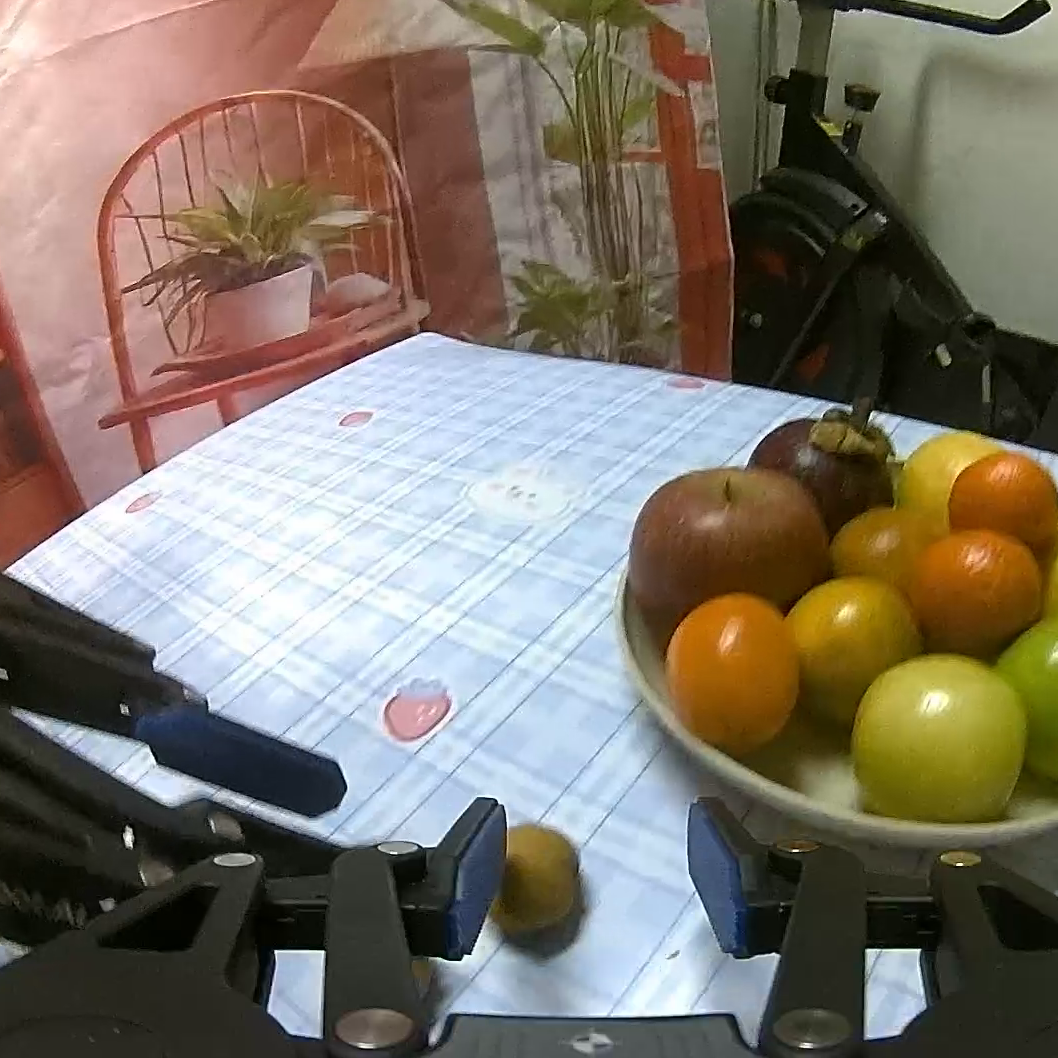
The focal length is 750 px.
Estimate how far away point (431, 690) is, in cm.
25.2
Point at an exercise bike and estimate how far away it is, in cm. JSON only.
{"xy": [849, 310], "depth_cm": 99.7}
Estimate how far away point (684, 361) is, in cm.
111.4
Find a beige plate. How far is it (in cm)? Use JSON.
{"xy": [822, 766], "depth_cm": 20.0}
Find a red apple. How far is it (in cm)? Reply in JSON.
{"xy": [716, 531], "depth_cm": 20.9}
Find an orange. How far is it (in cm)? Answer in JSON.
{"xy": [733, 653], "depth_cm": 18.5}
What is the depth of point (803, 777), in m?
0.20
